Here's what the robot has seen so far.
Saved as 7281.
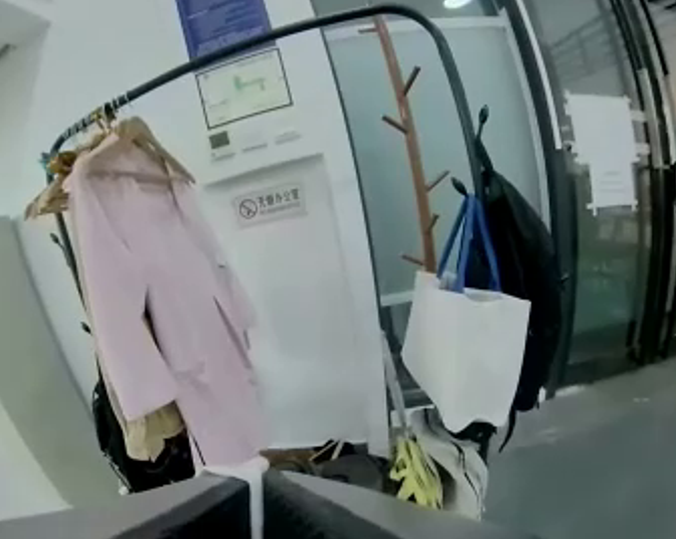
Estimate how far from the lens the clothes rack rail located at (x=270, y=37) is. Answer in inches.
Approx. 33.6 inches.
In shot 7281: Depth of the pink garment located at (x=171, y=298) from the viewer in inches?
Approx. 28.8 inches.
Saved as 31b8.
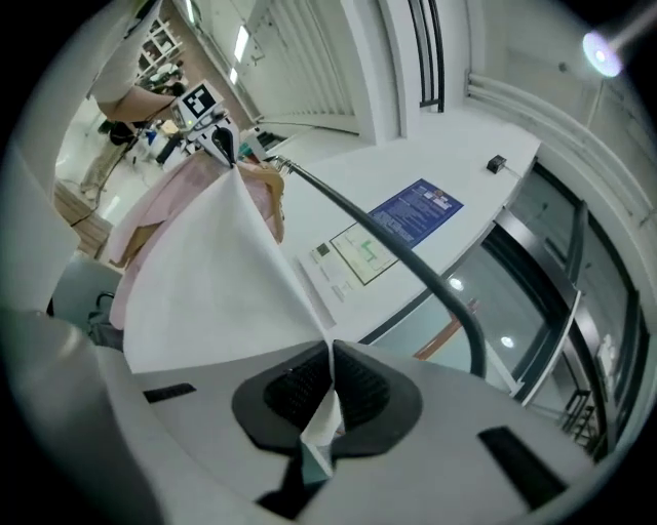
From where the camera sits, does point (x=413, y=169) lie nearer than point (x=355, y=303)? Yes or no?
No.
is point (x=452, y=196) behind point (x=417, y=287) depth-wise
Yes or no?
Yes.
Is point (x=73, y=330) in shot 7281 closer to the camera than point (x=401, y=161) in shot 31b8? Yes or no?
No.
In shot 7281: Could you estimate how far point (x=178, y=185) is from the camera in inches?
Approx. 34.1 inches.
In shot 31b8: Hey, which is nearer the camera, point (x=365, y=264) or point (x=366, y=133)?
Point (x=365, y=264).
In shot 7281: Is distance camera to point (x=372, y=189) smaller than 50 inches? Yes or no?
No.
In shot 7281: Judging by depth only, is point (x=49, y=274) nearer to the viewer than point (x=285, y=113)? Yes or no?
No.
